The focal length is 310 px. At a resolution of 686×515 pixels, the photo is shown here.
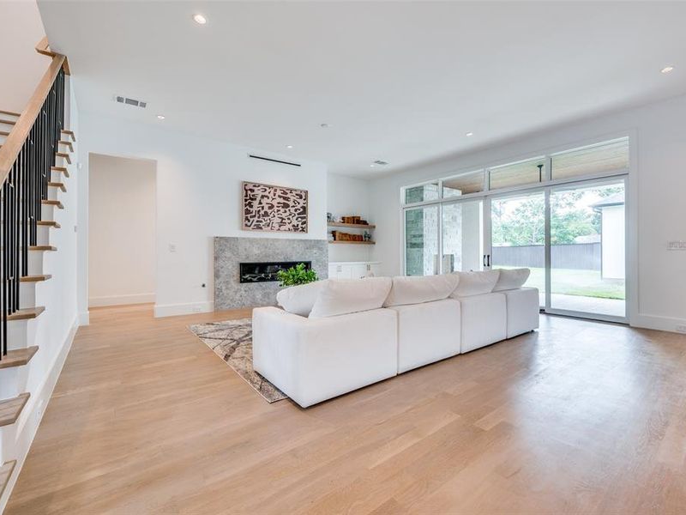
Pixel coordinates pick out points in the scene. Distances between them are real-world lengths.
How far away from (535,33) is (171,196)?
5.35 m

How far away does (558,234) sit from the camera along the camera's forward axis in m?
5.07

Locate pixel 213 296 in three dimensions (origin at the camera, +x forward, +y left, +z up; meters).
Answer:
(5.65, 2.28, -0.69)

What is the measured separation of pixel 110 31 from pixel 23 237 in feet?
7.01

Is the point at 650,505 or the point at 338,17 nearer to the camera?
the point at 650,505

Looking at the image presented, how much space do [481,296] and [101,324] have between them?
16.9 feet

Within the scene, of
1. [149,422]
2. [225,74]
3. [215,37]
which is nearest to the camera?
[149,422]

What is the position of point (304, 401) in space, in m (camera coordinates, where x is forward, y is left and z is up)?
(2.08, 0.25, -0.94)

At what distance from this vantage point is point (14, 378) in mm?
1540

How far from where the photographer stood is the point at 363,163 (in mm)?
7156

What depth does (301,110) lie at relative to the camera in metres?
4.42

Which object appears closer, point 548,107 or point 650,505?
point 650,505

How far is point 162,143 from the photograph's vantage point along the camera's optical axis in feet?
17.2

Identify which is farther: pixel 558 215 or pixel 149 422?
pixel 558 215

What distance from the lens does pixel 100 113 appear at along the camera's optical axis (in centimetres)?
474

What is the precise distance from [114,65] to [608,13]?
4706 mm

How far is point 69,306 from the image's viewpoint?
3.66 metres

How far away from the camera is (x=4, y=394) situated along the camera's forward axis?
1.53 metres

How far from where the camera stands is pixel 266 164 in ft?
20.8

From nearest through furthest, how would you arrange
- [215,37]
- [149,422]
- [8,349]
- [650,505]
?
[650,505]
[8,349]
[149,422]
[215,37]

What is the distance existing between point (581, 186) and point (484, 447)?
4.81 metres

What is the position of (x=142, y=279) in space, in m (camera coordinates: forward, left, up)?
(6.51, 4.05, -0.44)

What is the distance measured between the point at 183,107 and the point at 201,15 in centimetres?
202
